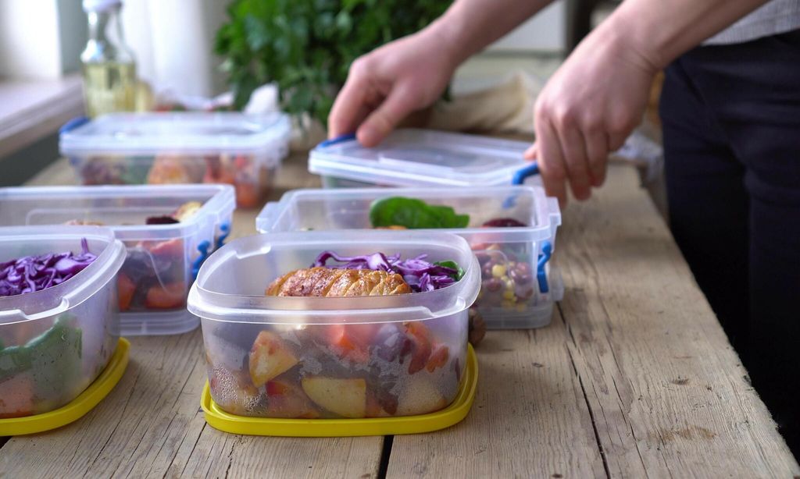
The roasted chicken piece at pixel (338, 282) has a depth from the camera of 76.5 cm.
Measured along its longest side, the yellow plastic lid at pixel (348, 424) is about 15.0 cm.
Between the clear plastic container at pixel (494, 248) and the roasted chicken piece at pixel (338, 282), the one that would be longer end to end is the clear plastic container.
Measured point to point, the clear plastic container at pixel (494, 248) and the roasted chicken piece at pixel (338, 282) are 16.3 cm apart.
